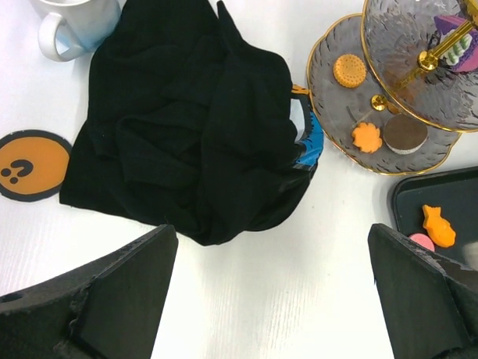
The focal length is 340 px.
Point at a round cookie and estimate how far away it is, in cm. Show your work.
Position in the image: (350, 72)
Edge pixels: (349, 54), (349, 87)
Size in the image = 87 - 54 = 33 px
Actual size ~ 4.8 cm
Depth = focal length * actual size / size in the image = 340 * 4.8 / 33 = 49.5 cm
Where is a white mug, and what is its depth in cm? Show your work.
Position in the image: (79, 23)
Edge pixels: (39, 30), (112, 30)
Size in the image = 112 - 39 = 73 px
Actual size ~ 7.9 cm
Depth = focal length * actual size / size in the image = 340 * 7.9 / 73 = 36.8 cm
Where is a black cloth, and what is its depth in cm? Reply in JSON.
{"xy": [184, 154], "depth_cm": 36.5}
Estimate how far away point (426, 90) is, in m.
0.363
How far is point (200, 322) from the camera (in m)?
0.380
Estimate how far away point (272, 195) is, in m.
0.383
